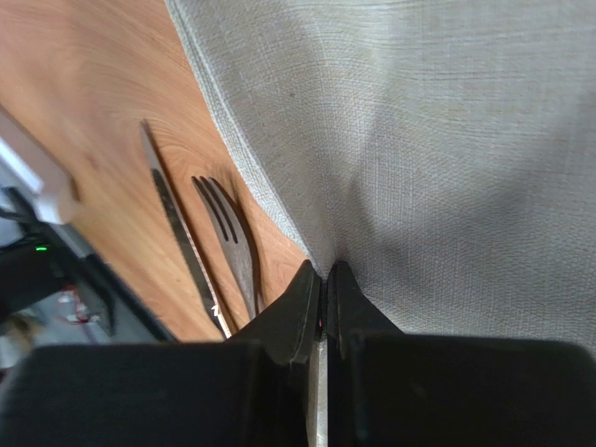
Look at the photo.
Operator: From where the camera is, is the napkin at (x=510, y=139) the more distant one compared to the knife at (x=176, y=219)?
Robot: no
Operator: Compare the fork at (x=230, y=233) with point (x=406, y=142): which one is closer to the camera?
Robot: point (x=406, y=142)
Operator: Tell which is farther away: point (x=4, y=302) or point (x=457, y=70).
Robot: point (x=4, y=302)
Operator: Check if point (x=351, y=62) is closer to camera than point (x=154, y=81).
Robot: yes
